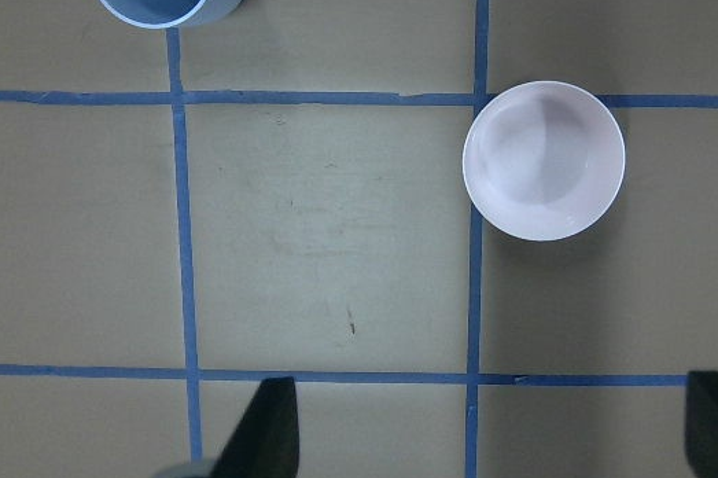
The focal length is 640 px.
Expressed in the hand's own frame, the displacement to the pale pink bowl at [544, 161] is 2.7 in to the right, 0.7 in up and 13.7 in forward.
